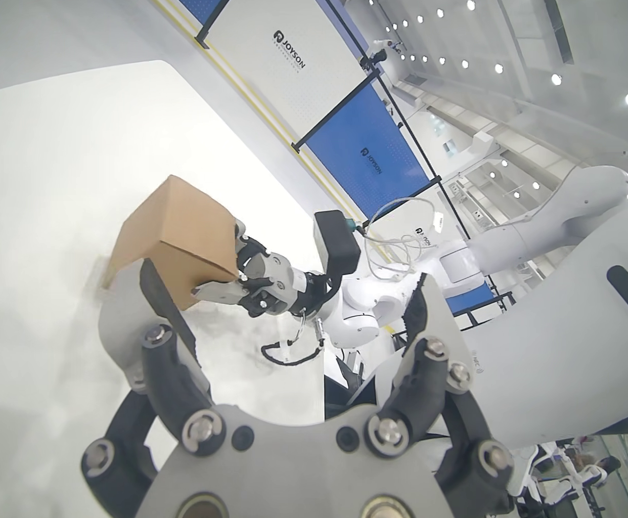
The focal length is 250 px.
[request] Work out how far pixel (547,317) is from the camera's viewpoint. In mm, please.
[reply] 367 mm or so.
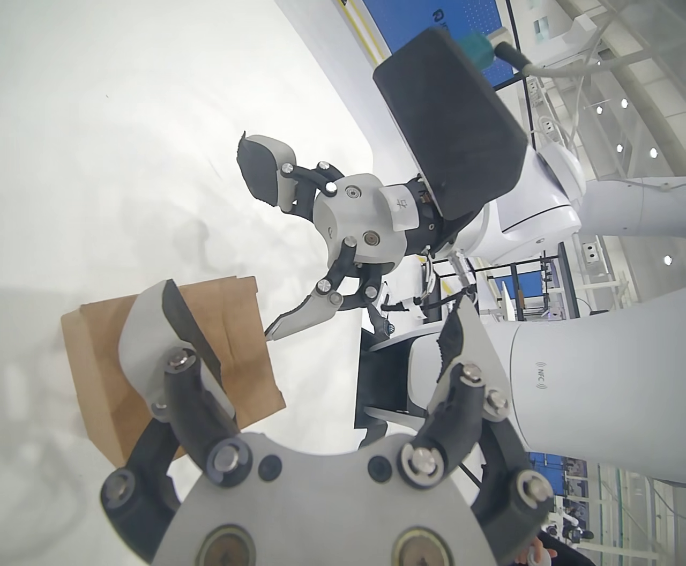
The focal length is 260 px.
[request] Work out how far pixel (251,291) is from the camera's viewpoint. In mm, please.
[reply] 156 mm or so.
